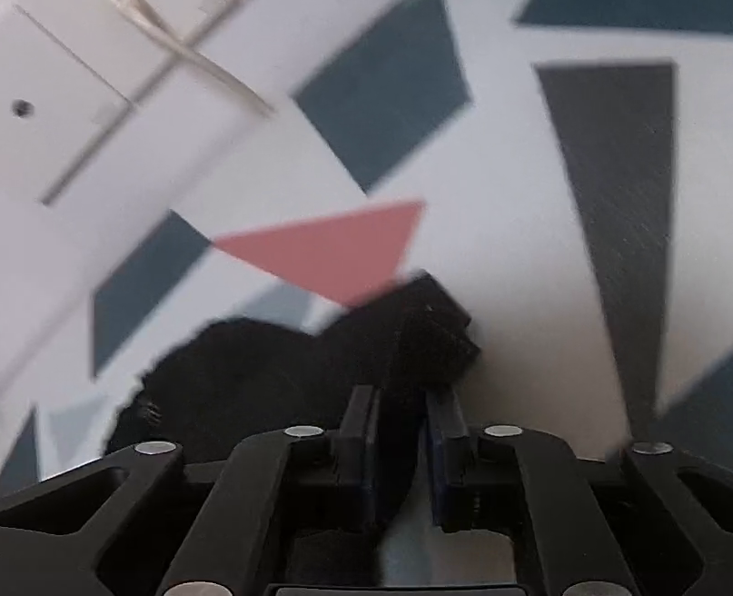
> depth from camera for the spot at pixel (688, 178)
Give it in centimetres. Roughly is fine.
20 cm
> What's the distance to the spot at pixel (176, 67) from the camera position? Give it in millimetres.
353 mm
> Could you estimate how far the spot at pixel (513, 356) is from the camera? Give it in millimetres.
208 mm
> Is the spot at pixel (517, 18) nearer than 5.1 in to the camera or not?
nope
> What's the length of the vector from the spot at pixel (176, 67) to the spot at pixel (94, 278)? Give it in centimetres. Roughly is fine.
15 cm
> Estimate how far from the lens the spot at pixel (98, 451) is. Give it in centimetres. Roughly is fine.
33 cm
